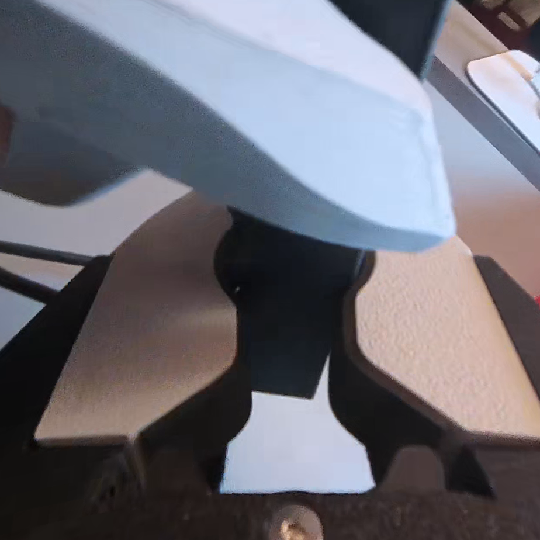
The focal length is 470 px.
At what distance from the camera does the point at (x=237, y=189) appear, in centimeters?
Roughly 4.6 centimeters.

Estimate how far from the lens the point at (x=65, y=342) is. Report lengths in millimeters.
Roughly 80 millimeters.

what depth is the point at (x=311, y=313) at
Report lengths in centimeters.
Roughly 9.5 centimeters.

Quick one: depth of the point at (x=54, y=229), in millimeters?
Roughly 203 millimeters.

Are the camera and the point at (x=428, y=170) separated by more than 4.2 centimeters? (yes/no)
Yes.

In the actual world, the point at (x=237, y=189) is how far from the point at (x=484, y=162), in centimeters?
Roughly 37.1 centimeters.

